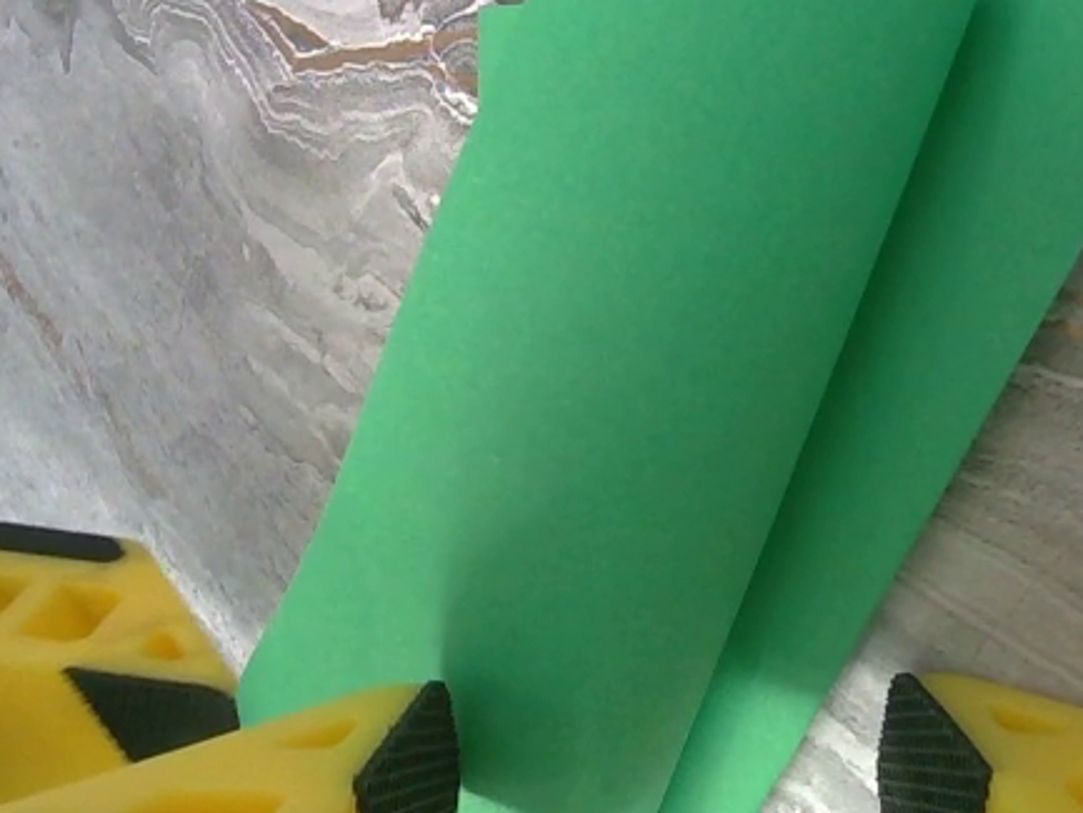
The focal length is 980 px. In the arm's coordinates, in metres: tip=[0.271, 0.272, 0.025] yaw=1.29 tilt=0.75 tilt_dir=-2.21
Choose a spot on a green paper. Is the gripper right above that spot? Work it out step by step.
Green paper: at (629, 346)
Going straight down, the gripper lands at: (674, 723)
Error right in the picture ~ 0.005 m, ignoring height (the point only appears left of the landing spot because of the viewpoint)
Error up in the picture ~ 0.039 m
Picture right, in the arm's axes = (cos(yaw), sin(yaw)) = (cos(1.29), sin(1.29)) = (0.277, 0.961)
Picture up, in the arm's axes = (-sin(yaw), cos(yaw)) = (-0.961, 0.277)
Move = error right * picture right + error up * picture up = 0.005 * (0.277, 0.961) + 0.039 * (-0.961, 0.277) = (-0.036, 0.016) m
New position = tip + move = (0.271, 0.272) + (-0.036, 0.016) = (0.235, 0.288) m
Distance to move = sqrt((-0.036)**2 + 0.016**2) = 0.039 m
Lined up (within 0.02 m)? 0.039 >= 0.02, so no
